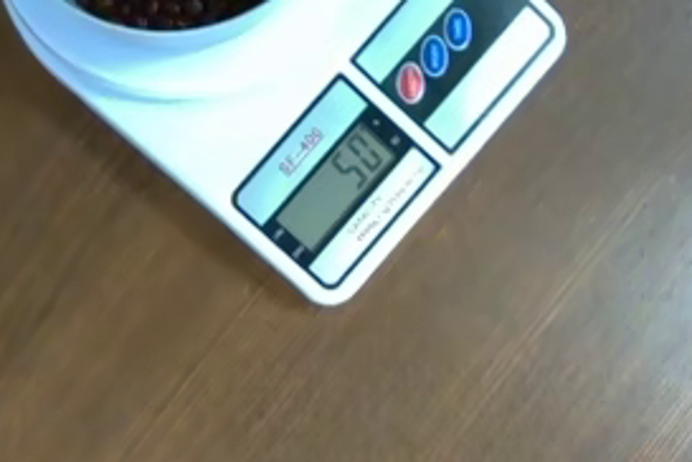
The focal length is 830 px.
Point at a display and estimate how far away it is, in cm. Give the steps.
Location: (353, 166)
Edges: (293, 234), (378, 140)
Size in the image = sqrt((378 - 293)^2 + (234 - 140)^2) = 127 px
Real size: about 5.1 cm
Depth = focal length * real size / size in the image = 830 * 5.1 / 127 = 33.3 cm
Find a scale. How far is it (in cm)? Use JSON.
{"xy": [315, 123], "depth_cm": 32.7}
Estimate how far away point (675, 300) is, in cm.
34.4
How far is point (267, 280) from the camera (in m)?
0.345
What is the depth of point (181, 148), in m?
0.324
